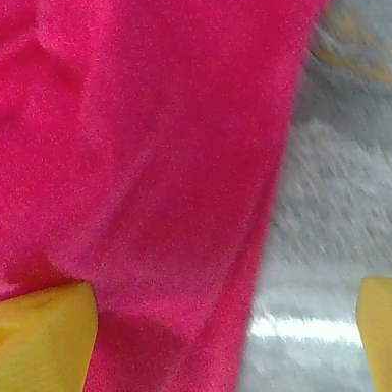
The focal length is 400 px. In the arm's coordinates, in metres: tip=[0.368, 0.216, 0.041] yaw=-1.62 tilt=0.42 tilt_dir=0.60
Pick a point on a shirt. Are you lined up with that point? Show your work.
Shirt: pixel (99, 107)
Where the gripper would land: (242, 268)
Error right in the picture ≈ -0.029 m
Error up in the picture ≈ 0.046 m
Picture right, in the arm's axes = (cos(yaw), sin(yaw)) = (cos(-1.62), sin(-1.62)) = (-0.049, -0.999)
Picture up, in the arm's axes = (-sin(yaw), cos(yaw)) = (0.999, -0.049)
Move = error right × picture right + error up × picture up = -0.029 × (-0.049, -0.999) + 0.046 × (0.999, -0.049) = (0.047, 0.027) m
Goal = tip + move = (0.368, 0.216) + (0.047, 0.027) = (0.415, 0.243) m
Length of the move = √(0.047² + 0.027²) = 0.054 m
Lined up (within 0.02 m)? 0.054 ≥ 0.02, so no
